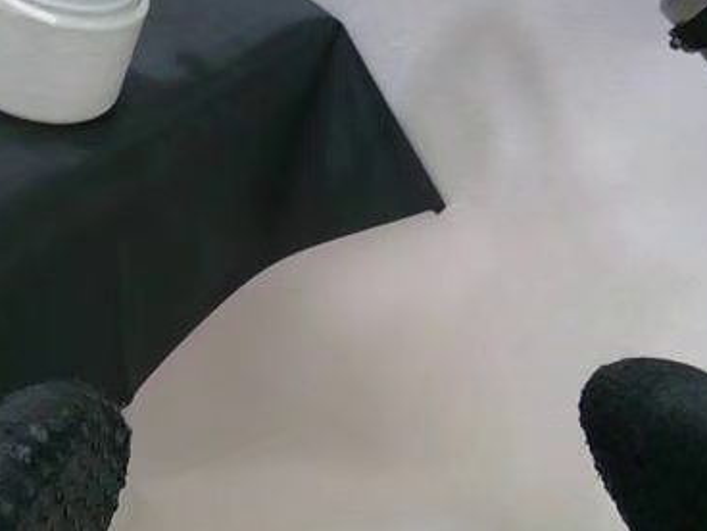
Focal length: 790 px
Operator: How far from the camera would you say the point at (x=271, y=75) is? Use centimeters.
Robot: Close to 37.5 cm.
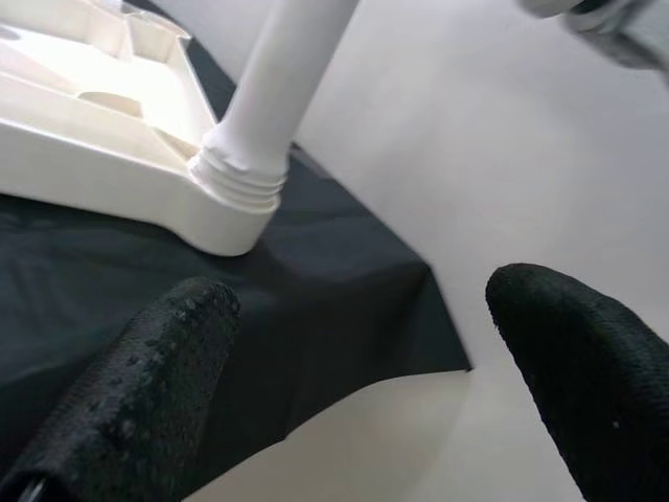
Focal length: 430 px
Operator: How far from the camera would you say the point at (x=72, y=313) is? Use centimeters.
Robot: Close to 19.4 cm.
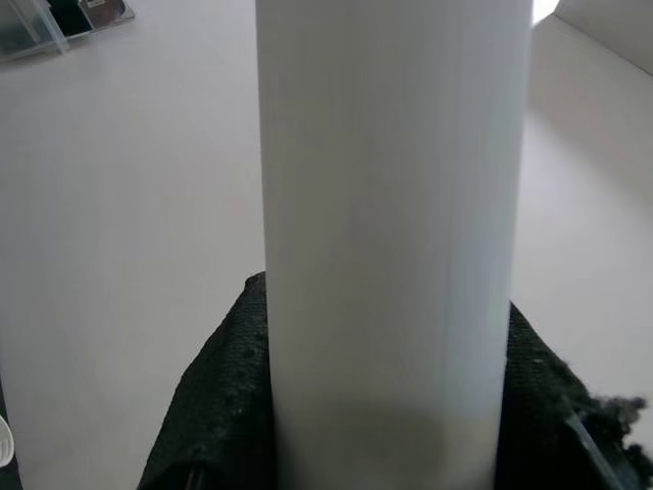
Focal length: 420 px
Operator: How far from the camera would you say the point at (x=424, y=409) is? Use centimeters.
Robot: Close to 5.6 cm.
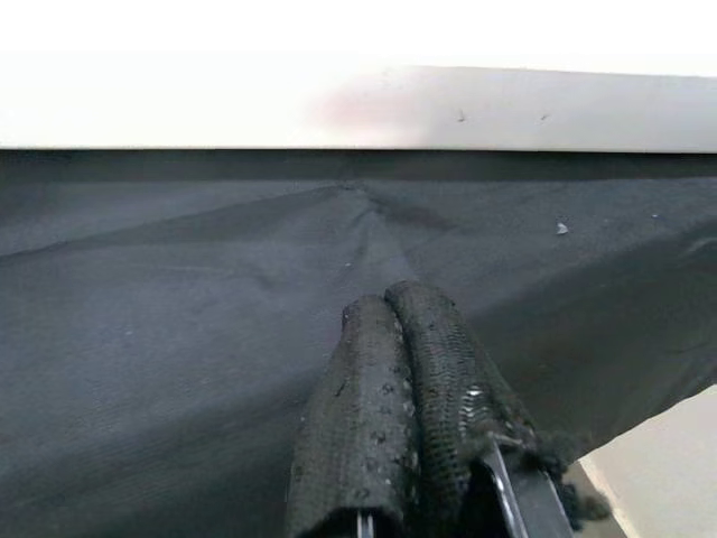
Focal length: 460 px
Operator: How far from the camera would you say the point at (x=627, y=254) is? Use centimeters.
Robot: Close to 20.4 cm.
